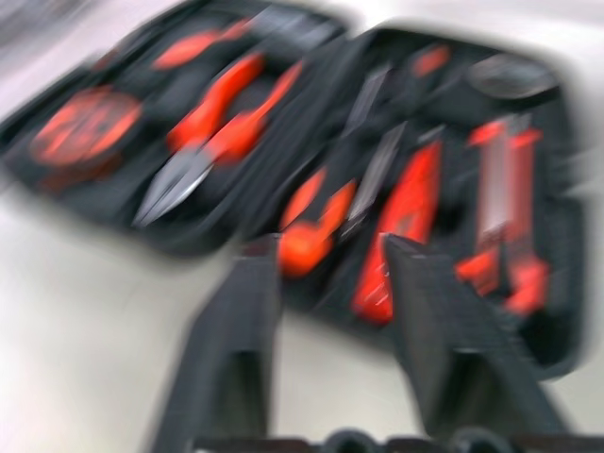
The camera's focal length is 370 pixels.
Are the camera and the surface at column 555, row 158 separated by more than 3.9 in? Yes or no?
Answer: Yes.
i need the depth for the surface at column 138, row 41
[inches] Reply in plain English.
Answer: The distance from the camera to the surface at column 138, row 41 is 10.6 in.
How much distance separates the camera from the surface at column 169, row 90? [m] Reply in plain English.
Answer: The surface at column 169, row 90 appears at a camera distance of 0.231 m.
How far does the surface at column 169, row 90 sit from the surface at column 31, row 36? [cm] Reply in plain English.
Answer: The distance of the surface at column 31, row 36 from the surface at column 169, row 90 is about 18.9 cm.
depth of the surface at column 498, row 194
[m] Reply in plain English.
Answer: The surface at column 498, row 194 is at a depth of 0.184 m.
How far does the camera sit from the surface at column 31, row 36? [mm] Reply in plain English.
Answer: In camera coordinates, the surface at column 31, row 36 has a depth of 316 mm.
